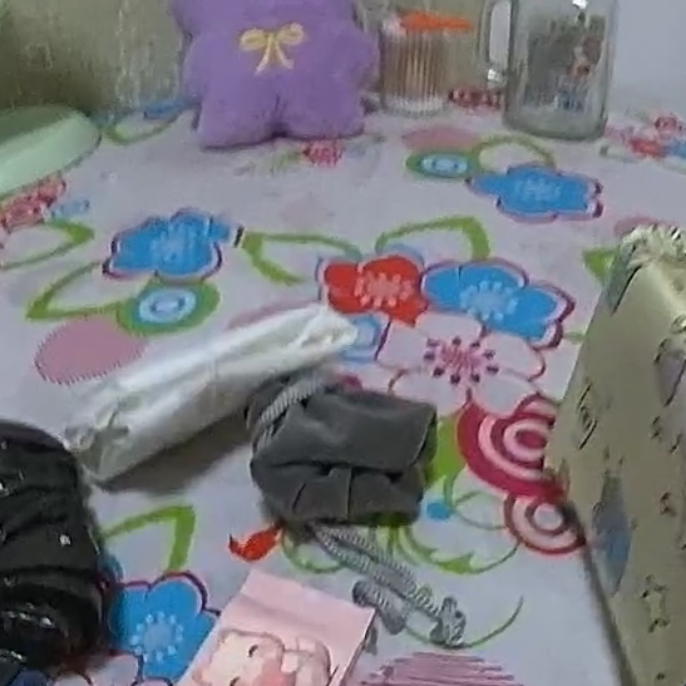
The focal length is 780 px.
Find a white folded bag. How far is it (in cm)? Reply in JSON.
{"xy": [206, 386], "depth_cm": 22.6}
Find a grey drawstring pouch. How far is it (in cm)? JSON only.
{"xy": [349, 448], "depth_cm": 22.1}
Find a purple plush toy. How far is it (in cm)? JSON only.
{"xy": [274, 16], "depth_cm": 46.4}
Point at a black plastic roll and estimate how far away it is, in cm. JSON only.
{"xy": [18, 549], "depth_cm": 19.8}
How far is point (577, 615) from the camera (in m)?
0.219
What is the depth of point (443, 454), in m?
0.272
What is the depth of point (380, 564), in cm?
23.5
